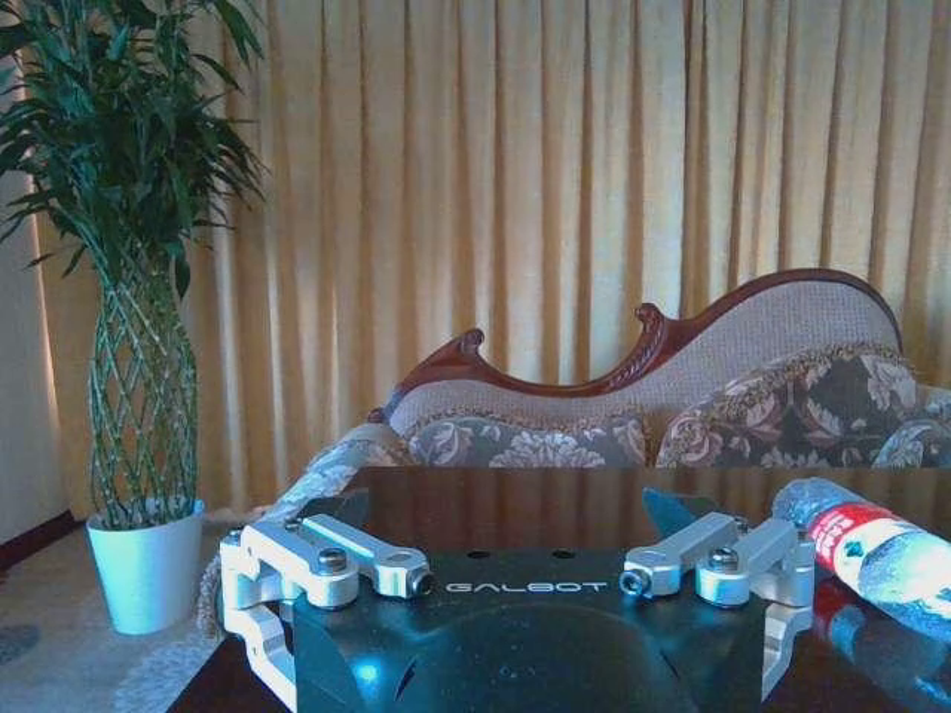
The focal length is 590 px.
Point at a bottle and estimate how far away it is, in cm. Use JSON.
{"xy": [893, 563], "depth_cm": 38.5}
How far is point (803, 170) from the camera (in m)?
2.350
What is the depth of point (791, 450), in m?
1.577
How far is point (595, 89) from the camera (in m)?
2.300
